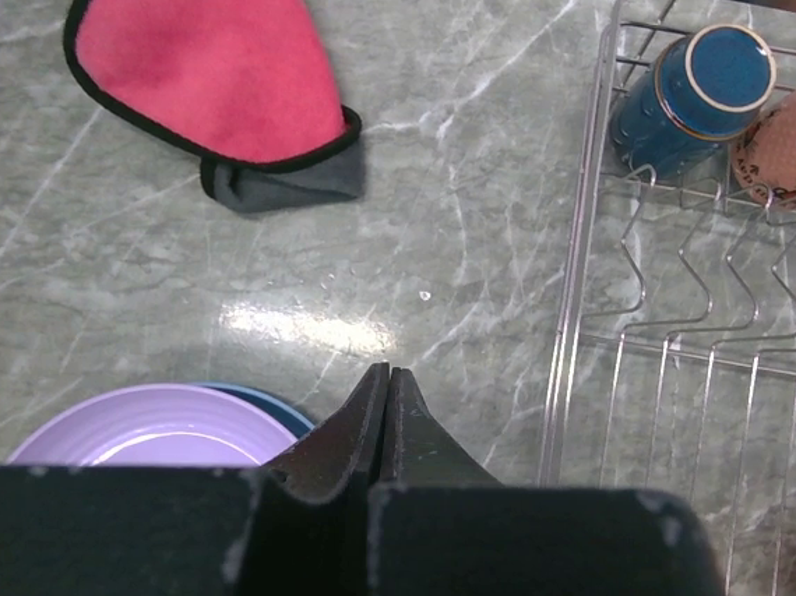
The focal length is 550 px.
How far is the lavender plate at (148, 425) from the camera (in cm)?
29.1
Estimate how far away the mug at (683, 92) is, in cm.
30.3
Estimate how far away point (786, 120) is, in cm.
32.2
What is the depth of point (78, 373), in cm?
35.8
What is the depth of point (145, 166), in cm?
37.4
